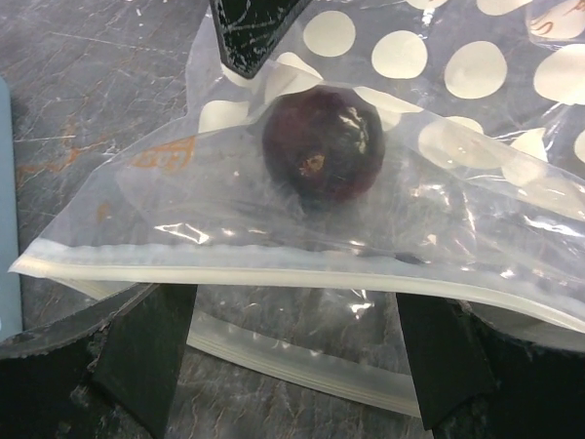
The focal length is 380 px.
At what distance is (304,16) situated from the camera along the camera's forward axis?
0.698 feet

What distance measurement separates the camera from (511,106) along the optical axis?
0.187 metres

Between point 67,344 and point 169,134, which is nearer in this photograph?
point 67,344

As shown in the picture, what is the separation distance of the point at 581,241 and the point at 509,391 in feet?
0.414

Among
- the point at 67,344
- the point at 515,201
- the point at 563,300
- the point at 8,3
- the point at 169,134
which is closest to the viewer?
the point at 67,344

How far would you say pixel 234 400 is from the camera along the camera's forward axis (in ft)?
0.465

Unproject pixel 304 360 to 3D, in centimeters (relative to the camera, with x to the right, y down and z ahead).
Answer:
(0.5, 5.4, 14.7)

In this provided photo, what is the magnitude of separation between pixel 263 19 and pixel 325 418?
14.2 centimetres

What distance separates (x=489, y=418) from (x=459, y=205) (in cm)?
10.9

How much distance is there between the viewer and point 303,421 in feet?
0.452

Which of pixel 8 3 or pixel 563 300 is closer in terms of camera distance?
pixel 563 300

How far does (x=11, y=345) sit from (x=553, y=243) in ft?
0.611

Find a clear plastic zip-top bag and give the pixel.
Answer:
[490,224]

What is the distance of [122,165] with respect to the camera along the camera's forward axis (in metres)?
0.190

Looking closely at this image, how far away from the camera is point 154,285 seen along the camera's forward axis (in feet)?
0.360

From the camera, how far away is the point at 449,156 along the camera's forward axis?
0.177 m

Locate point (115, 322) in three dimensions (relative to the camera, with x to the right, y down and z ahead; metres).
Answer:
(-0.039, 0.023, 0.085)

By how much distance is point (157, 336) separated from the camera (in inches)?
4.21
